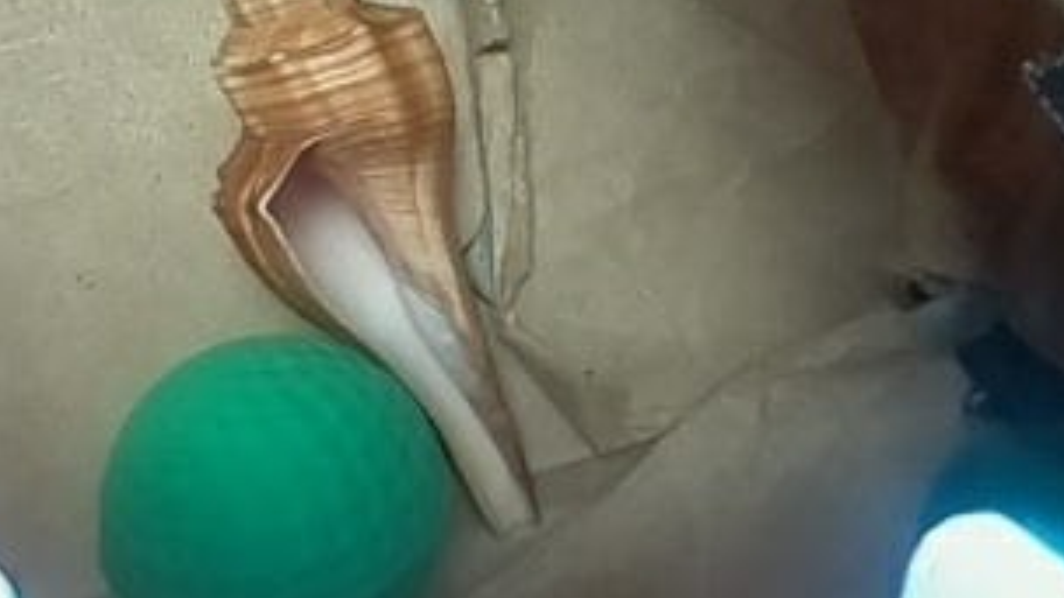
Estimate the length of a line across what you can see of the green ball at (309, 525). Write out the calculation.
True span: about 3.8 cm
Edge pixels: (117, 452), (431, 572)
Span in the image = sqrt((431 - 117)^2 + (572 - 452)^2) = 336 px
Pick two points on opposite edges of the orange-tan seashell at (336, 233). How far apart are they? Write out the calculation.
True span: about 2.6 cm
Edge pixels: (241, 252), (454, 210)
Span in the image = sqrt((454 - 241)^2 + (252 - 210)^2) = 217 px
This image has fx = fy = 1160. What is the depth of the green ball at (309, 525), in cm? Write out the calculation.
Depth = focal length * true span / span in the image = 1160 * 3.8 / 336 = 13.1 cm
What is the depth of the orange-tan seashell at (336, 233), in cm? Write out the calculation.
Depth = focal length * true span / span in the image = 1160 * 2.6 / 217 = 13.9 cm
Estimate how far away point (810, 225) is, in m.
0.158
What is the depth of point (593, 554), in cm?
15.2
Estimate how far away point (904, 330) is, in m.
0.154
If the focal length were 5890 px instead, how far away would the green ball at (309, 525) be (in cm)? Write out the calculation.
Depth = focal length * true span / span in the image = 5890 * 3.8 / 336 = 66.6 cm
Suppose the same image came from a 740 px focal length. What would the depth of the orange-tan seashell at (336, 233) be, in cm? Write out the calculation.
Depth = focal length * true span / span in the image = 740 * 2.6 / 217 = 8.9 cm
